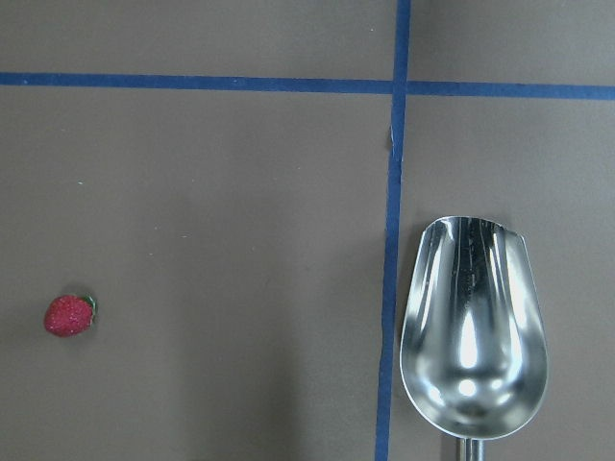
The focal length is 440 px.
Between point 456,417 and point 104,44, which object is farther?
point 104,44

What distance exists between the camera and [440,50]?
0.329 m

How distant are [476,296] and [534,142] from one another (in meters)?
0.123

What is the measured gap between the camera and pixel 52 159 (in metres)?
0.345

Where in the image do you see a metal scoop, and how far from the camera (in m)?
(473,332), 0.313 m

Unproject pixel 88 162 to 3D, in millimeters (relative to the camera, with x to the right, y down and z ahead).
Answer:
(-170, -51, 344)

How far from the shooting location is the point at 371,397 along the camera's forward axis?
1.120 ft

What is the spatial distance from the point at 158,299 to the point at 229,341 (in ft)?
0.212

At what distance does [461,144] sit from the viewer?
0.331 m

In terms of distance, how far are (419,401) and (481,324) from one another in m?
0.070

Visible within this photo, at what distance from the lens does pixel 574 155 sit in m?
0.328

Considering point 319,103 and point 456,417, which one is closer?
point 456,417

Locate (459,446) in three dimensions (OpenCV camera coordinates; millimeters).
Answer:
(114, 164, 335)

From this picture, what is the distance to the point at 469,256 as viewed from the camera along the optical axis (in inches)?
12.58

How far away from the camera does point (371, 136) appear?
334 millimetres

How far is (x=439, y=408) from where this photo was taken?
309 millimetres

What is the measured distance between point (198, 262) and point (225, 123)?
10.9cm

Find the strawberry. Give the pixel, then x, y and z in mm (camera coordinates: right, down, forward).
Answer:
(69, 314), at (-176, 63, 327)
